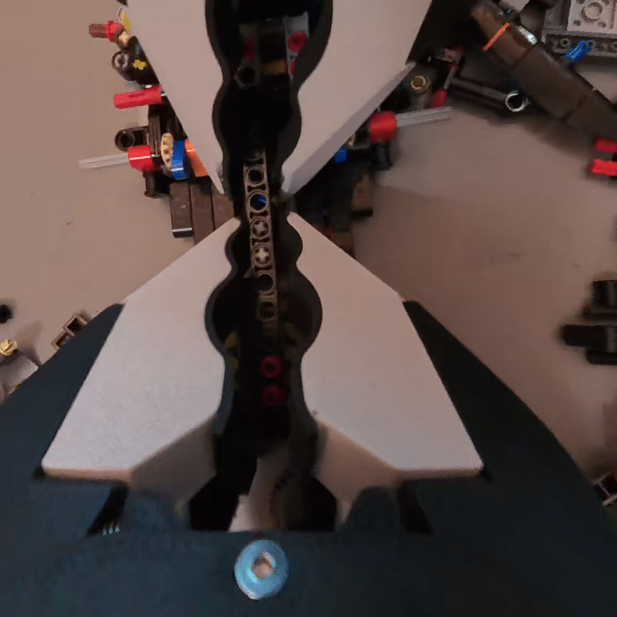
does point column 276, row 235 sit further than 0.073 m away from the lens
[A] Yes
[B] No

A

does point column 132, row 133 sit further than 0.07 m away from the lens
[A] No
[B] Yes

B

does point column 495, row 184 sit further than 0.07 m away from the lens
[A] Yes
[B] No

A

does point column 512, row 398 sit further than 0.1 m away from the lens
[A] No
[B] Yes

A

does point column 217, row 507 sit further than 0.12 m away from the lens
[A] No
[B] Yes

B

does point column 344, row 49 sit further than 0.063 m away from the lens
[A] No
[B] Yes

B

